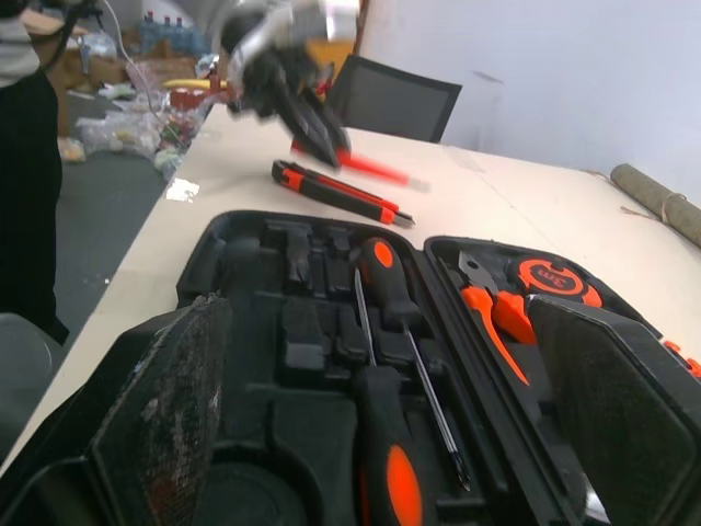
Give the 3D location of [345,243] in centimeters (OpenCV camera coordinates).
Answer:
(-0.3, -1.1, 31.5)

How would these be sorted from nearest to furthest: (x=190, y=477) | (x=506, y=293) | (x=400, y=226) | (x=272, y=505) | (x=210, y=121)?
(x=190, y=477), (x=272, y=505), (x=506, y=293), (x=400, y=226), (x=210, y=121)

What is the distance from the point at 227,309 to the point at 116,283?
0.205m

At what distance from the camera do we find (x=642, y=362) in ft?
0.208

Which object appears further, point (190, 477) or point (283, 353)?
point (283, 353)

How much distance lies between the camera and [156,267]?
287 millimetres

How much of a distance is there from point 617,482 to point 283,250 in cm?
26.5

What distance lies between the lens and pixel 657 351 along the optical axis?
6.5 centimetres

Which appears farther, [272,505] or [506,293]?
[506,293]

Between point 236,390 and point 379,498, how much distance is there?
0.274 ft

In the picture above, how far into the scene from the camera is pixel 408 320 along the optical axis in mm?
248

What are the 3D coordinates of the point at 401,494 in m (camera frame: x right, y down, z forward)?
(0.019, 0.085, 0.152)

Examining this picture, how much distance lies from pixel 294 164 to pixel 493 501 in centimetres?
36.6

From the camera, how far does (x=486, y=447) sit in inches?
7.22

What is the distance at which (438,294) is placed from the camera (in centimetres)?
27.3

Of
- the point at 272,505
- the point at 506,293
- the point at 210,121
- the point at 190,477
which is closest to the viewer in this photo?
the point at 190,477

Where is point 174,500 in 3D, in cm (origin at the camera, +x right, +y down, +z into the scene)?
(-2.6, 3.6, 6.4)

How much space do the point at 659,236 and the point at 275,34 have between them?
0.578 m

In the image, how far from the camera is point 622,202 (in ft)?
2.322

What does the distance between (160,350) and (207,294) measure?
16.7 cm

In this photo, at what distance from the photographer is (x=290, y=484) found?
0.528ft

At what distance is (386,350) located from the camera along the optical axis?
0.224 m

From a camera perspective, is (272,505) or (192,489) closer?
(192,489)
